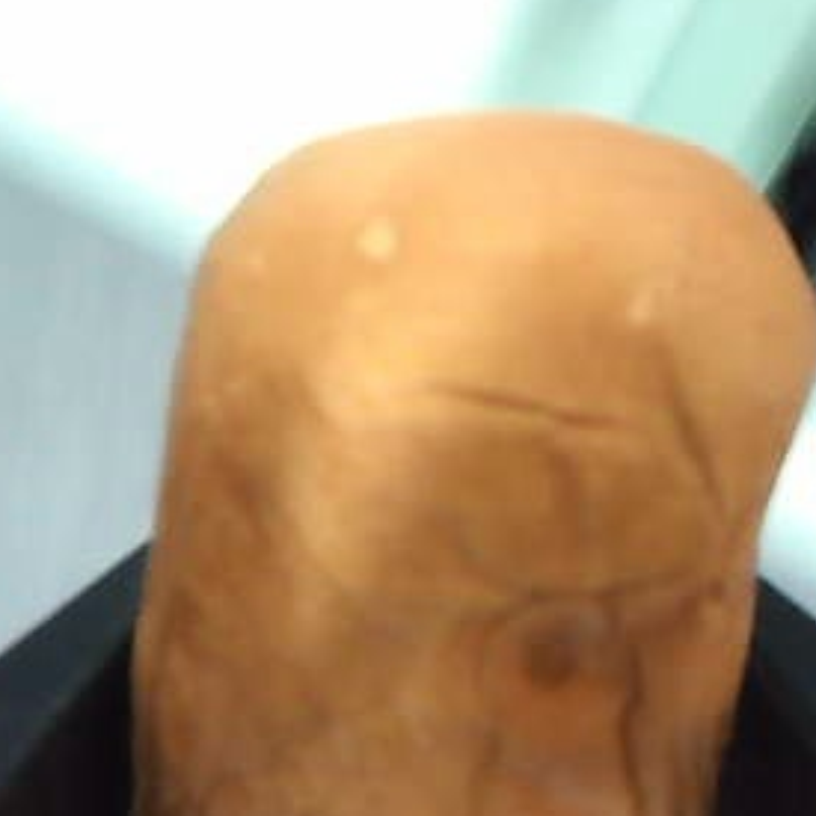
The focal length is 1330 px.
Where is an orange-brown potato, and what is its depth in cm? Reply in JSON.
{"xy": [497, 366], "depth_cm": 8.5}
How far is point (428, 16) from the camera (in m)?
0.18
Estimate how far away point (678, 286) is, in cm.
8.7
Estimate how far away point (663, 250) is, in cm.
8.8
